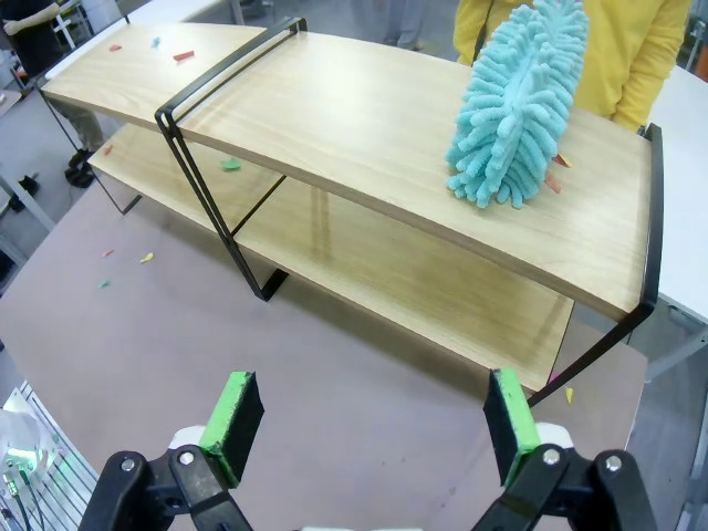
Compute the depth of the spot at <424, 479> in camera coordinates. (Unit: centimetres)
Approx. 45.9 cm.
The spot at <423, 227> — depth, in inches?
Approx. 10.0 in.
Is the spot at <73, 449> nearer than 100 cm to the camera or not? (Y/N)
Y.
